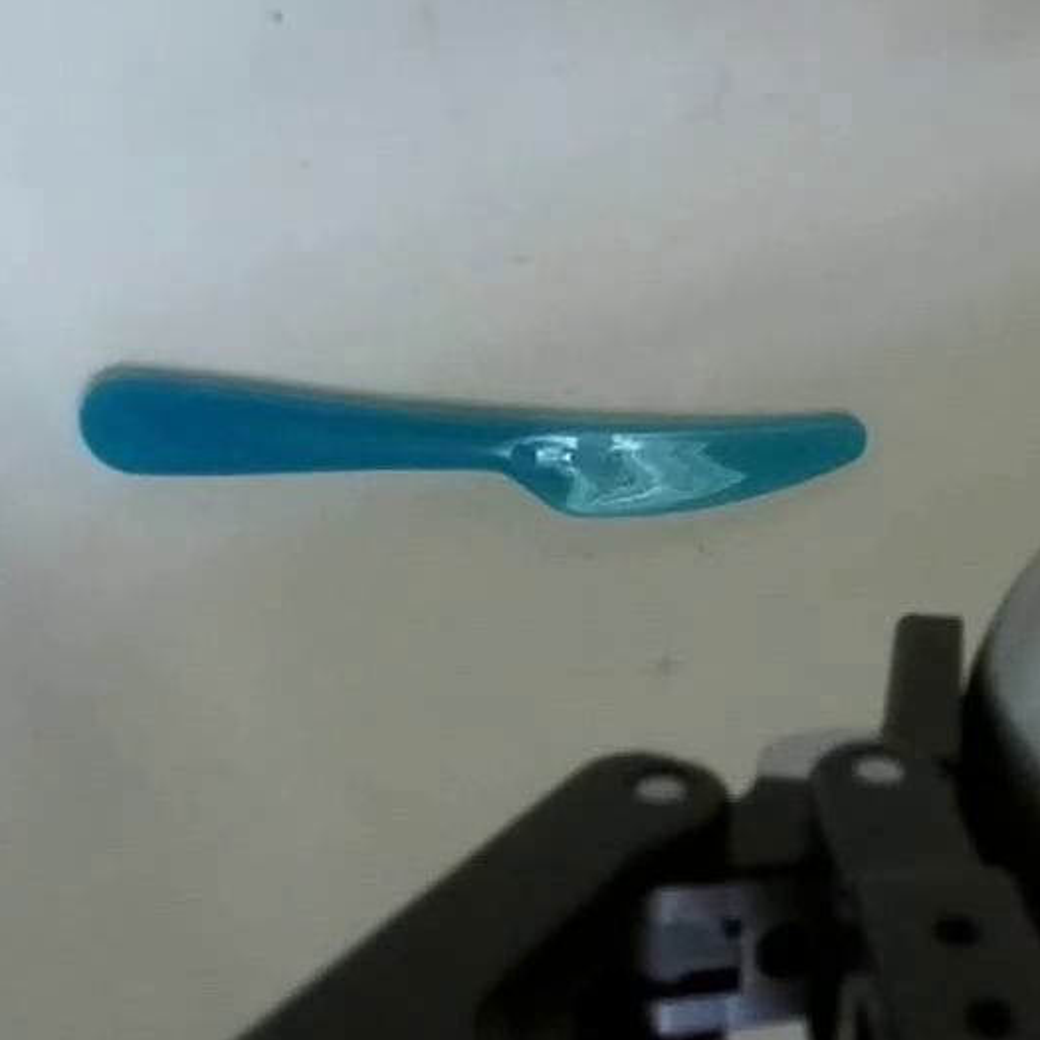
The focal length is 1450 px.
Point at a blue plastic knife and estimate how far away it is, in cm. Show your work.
Position in the image: (460, 432)
Endpoints: (77, 423), (826, 473)
Apparent span = sqrt((826 - 77)^2 + (473 - 423)^2) = 751 px
Actual span: about 16.8 cm
Distance = focal length * actual span / apparent span = 1450 * 16.8 / 751 = 32.4 cm
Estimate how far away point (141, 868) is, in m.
0.342
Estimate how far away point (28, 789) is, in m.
0.313
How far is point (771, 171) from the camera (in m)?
0.313
